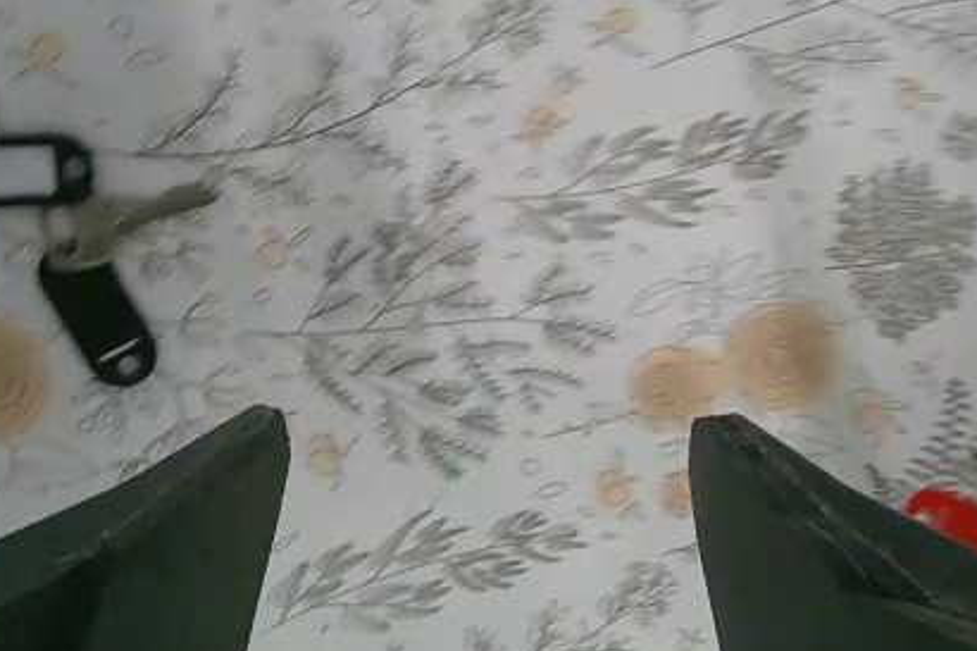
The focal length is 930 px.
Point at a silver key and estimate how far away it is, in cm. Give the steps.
Position in the image: (101, 222)
Opposite edges: (48, 246), (216, 193)
Apparent size = √((216 − 48)² + (246 − 193)²) = 176 px
Real size ≈ 5.2 cm
Distance = focal length × real size ÷ apparent size = 930 × 5.2 ÷ 176 = 27.5 cm
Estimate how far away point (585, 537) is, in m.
0.322
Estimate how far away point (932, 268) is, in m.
0.331
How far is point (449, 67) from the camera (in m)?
0.294
